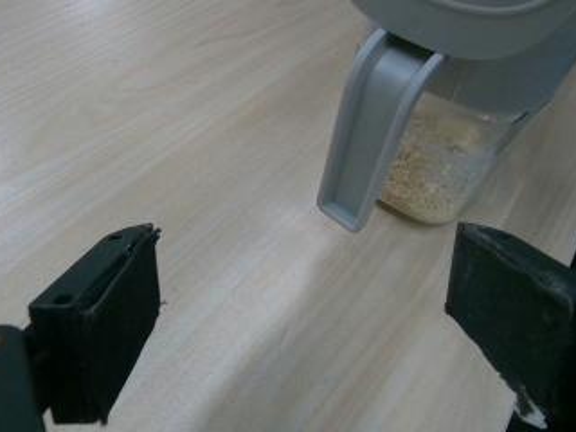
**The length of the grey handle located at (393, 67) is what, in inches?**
2.7 inches

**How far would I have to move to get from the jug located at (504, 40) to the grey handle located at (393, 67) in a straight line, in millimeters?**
29 millimeters

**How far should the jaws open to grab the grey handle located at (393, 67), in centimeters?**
2.2 centimeters

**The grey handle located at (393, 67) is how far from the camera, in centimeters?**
11.8 centimeters

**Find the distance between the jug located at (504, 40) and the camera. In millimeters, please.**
101 millimeters

